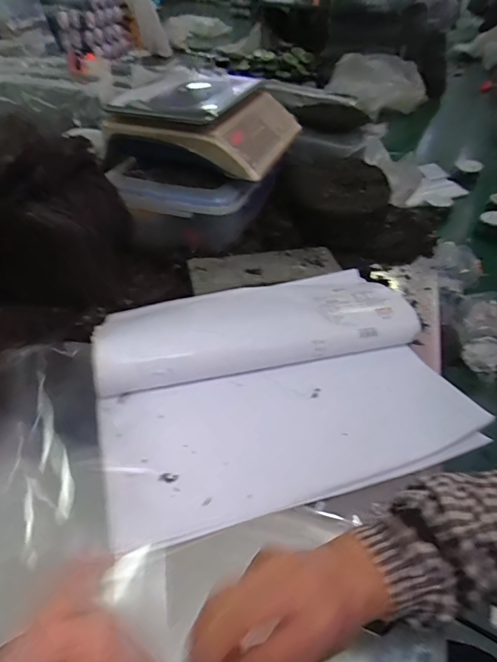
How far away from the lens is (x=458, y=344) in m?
1.479

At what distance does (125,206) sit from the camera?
82.6 cm

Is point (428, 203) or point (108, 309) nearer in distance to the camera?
point (108, 309)

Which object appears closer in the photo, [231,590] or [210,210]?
[231,590]

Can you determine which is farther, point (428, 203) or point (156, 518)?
point (428, 203)

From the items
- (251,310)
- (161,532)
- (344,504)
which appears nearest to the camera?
(161,532)

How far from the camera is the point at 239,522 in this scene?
1.590 feet

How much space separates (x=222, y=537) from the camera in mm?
467

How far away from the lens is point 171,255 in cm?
83.8

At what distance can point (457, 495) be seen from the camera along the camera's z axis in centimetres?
35.1

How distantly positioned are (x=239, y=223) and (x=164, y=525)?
60.8 centimetres

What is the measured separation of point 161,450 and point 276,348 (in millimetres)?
227

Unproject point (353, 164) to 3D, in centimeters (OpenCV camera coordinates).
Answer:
(23.5, -37.1, 93.0)

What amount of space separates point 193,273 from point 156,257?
8.8 cm

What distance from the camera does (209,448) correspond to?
54.9 cm

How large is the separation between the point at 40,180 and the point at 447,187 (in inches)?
97.36

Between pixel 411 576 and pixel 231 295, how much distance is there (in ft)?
1.568

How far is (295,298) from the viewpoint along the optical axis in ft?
2.322

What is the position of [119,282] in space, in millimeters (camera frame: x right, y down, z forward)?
(-237, -89, 763)

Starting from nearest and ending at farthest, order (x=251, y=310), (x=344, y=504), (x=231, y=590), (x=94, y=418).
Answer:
(x=231, y=590), (x=344, y=504), (x=94, y=418), (x=251, y=310)

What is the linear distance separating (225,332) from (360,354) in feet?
0.721

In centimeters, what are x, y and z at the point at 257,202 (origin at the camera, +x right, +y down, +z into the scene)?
(2.1, -29.0, 94.0)

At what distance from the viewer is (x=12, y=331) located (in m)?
0.688
